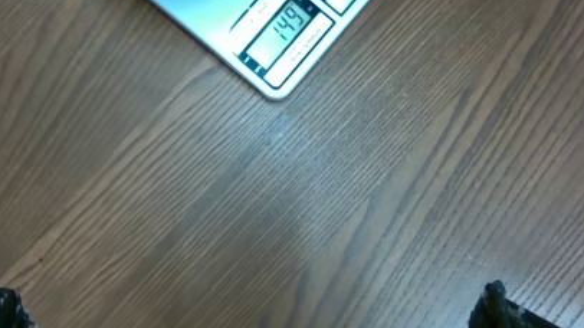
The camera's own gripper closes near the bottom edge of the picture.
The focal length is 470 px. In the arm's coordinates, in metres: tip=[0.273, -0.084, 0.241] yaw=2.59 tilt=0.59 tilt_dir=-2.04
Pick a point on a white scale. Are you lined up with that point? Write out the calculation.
White scale: pixel (294, 13)
Spot straight below the gripper: (271, 242)
Offset right in the image ≈ 0.015 m
Offset up in the image ≈ 0.166 m
Image right, in the arm's axes = (cos(yaw), sin(yaw)) = (cos(2.59), sin(2.59)) = (-0.852, 0.524)
Image up, in the arm's axes = (-sin(yaw), cos(yaw)) = (-0.524, -0.852)
Move = offset right * image right + offset up * image up = 0.015 * (-0.852, 0.524) + 0.166 * (-0.524, -0.852) = (-0.100, -0.134) m
New position = tip + move = (0.273, -0.084) + (-0.100, -0.134) = (0.173, -0.218) m
Length of the move = sqrt((-0.100)^2 + (-0.134)^2) = 0.167 m
Lined up (within 0.02 m)? 0.167 >= 0.02, so no
